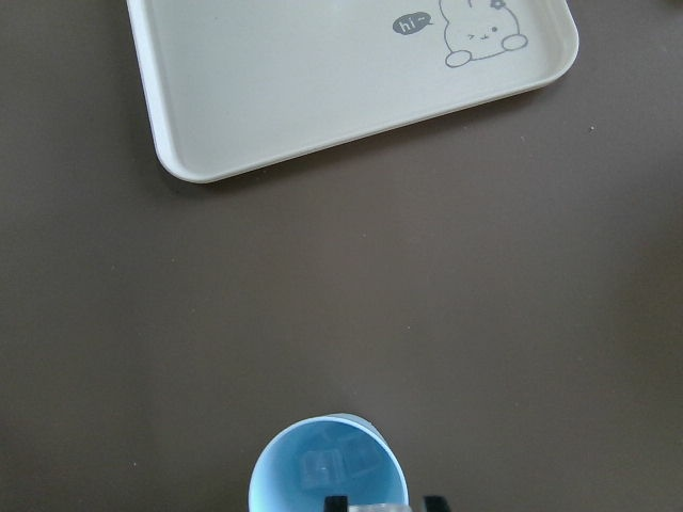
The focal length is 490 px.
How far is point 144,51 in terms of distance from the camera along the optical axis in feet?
1.223

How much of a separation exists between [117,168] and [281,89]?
13.6 centimetres

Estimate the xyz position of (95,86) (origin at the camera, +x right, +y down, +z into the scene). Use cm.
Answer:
(-19.2, -13.0, 38.3)

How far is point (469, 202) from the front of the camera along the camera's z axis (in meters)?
0.339

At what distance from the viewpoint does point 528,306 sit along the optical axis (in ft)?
1.060

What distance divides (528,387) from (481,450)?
0.050 m

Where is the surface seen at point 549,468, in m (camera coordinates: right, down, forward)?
(0.128, 0.133, 0.305)

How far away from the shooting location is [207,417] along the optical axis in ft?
1.087

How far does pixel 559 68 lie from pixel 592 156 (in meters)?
0.064

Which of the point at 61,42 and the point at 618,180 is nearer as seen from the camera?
the point at 618,180

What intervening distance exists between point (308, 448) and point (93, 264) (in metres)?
0.203

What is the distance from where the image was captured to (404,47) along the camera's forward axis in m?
0.361

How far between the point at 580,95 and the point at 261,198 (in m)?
0.235

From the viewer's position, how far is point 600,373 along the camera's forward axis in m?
0.312

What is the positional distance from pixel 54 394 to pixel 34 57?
0.264 m

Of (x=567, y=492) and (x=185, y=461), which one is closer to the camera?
(x=567, y=492)

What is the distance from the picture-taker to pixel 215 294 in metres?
0.345

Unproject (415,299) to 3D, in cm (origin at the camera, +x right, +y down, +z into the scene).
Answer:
(4.9, 3.0, 33.1)

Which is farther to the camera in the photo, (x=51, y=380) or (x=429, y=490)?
(x=51, y=380)

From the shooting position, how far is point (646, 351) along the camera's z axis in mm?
311

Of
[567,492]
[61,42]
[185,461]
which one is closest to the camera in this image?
[567,492]

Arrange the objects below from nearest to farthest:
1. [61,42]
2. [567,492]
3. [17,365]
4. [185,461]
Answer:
[567,492]
[185,461]
[17,365]
[61,42]

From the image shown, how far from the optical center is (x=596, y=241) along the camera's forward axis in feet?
1.069
